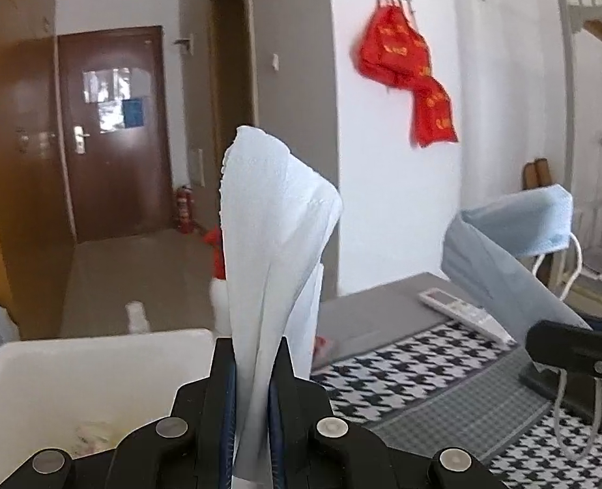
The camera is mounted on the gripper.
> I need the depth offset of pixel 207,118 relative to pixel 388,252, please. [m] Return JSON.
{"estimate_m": 1.20}
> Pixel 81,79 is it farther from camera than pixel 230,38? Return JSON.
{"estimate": true}
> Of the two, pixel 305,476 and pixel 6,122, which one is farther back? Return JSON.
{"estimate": "pixel 6,122"}
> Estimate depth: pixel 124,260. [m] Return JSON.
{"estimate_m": 3.08}
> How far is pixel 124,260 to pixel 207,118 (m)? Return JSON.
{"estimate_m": 1.34}
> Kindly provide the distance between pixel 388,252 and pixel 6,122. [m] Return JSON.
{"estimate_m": 1.74}
